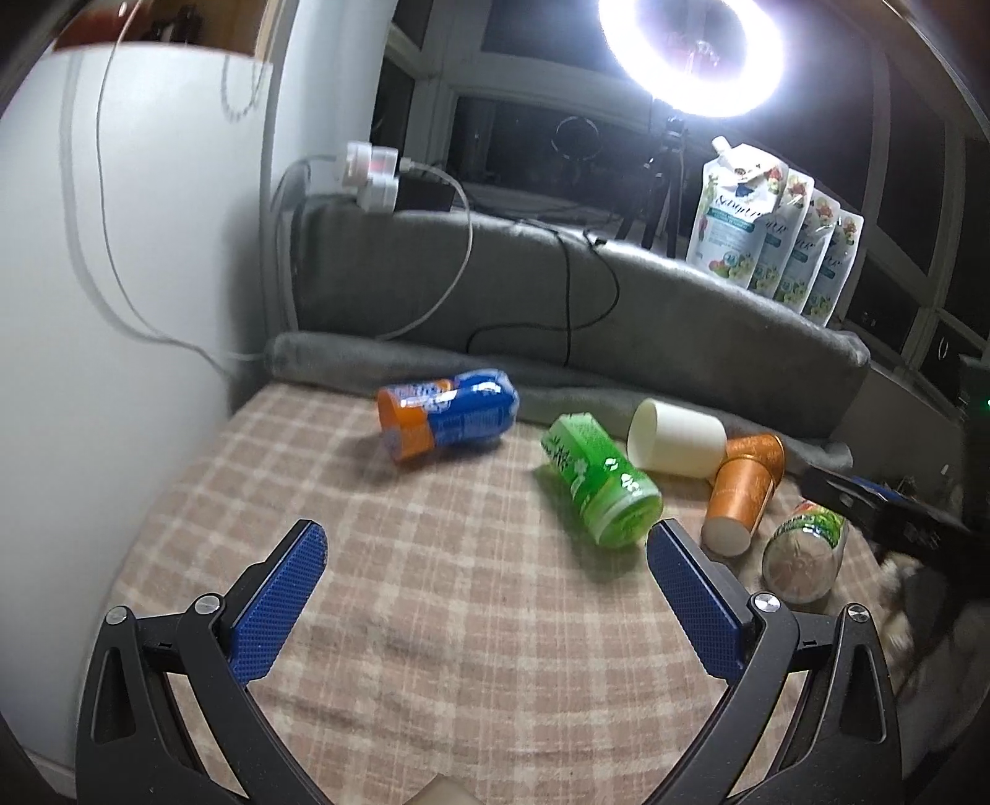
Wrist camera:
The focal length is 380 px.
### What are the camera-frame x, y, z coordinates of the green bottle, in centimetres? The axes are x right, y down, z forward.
[9.6, 6.4, 26.8]

